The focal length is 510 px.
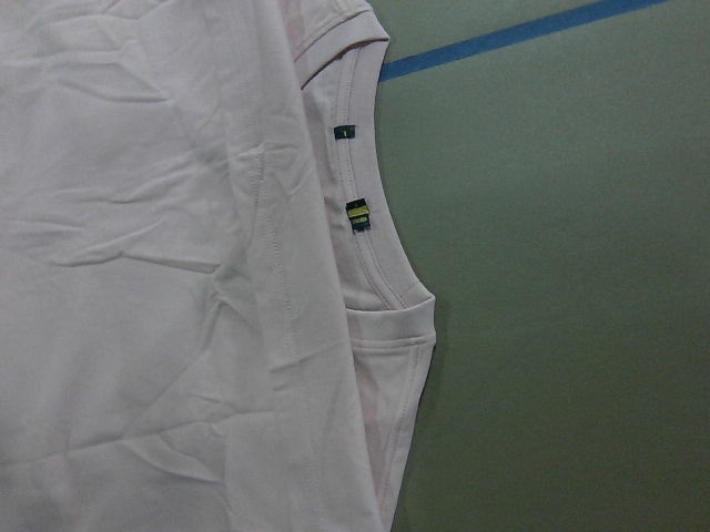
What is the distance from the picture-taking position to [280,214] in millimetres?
304

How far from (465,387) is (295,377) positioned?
95mm

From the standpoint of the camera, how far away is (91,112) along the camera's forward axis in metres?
0.35

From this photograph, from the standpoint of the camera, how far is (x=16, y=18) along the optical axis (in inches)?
14.79

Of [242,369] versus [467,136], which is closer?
[467,136]

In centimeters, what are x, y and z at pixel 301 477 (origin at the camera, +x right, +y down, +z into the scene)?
(-3.1, 12.1, 29.0)

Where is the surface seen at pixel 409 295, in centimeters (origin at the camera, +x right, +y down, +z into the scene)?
(3.0, 1.7, 28.4)

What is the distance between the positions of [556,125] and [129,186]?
26.5cm

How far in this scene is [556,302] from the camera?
266 mm

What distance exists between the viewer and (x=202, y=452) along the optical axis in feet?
1.00

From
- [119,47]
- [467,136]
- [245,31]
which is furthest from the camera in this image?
[119,47]

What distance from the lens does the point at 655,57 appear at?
263 mm

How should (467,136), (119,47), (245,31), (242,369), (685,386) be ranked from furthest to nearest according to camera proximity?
(119,47)
(245,31)
(242,369)
(467,136)
(685,386)

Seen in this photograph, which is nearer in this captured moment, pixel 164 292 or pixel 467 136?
pixel 467 136

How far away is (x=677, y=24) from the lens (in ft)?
0.86

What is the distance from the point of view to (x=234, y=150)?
0.32 meters

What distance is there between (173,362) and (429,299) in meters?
0.16

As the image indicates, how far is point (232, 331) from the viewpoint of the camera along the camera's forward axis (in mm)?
309

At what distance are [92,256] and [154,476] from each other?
14.7cm

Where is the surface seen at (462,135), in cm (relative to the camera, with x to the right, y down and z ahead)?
(5.9, -7.2, 28.6)

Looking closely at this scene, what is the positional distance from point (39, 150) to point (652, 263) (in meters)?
0.39

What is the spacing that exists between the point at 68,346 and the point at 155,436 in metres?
0.09

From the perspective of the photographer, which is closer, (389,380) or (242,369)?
(389,380)
